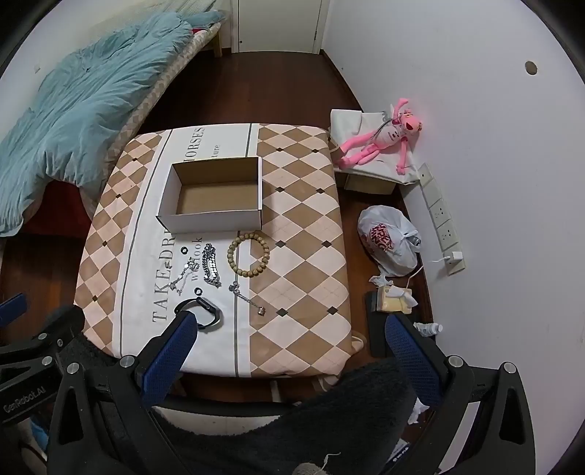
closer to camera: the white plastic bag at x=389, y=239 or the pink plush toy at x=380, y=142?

the white plastic bag

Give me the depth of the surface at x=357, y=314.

approximately 80.0 cm

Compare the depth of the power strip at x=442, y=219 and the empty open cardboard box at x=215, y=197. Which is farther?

the power strip

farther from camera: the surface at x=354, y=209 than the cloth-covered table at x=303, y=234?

yes

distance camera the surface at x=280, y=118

approximately 120.7 cm

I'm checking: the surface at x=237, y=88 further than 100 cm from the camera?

yes

